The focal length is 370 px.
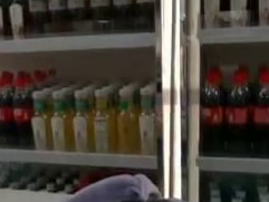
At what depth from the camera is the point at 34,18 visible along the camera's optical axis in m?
1.206

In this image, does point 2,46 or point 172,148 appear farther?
point 2,46

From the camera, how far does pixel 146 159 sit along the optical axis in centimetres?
106.4

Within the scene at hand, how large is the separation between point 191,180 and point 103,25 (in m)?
0.536

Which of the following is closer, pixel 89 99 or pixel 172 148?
pixel 172 148

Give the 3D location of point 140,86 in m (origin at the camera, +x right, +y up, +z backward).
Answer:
(0.017, 0.044, -1.174)

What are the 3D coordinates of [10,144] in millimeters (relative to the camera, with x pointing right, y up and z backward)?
(-416, -147, -1235)

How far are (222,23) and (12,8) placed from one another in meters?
0.661

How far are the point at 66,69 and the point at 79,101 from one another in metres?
0.392

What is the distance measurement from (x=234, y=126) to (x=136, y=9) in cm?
44.6

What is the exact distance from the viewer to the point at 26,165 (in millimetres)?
1459

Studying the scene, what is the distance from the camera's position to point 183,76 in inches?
39.76

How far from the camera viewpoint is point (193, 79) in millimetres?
1028

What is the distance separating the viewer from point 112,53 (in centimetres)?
145.5

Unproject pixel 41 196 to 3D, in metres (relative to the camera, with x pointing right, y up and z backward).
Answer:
(-0.148, -0.153, -0.582)

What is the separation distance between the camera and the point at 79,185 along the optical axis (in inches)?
46.37

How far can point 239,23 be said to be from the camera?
3.411 feet

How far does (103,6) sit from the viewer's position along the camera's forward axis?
1.142 meters

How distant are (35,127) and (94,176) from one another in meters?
0.257
